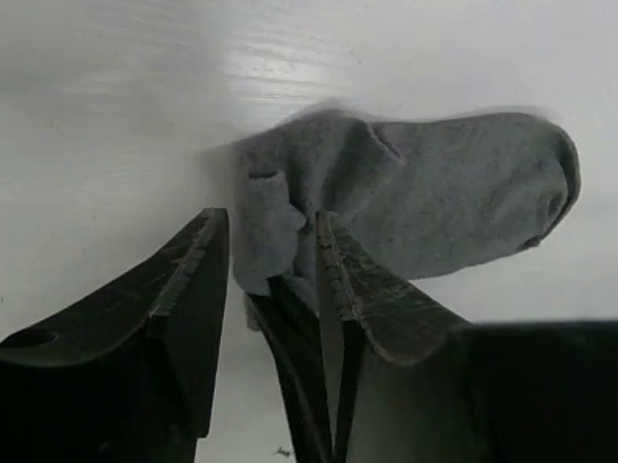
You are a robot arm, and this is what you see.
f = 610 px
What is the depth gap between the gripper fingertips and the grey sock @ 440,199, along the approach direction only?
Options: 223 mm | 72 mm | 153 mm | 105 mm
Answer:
72 mm
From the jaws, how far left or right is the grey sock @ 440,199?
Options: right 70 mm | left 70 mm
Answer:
right 70 mm
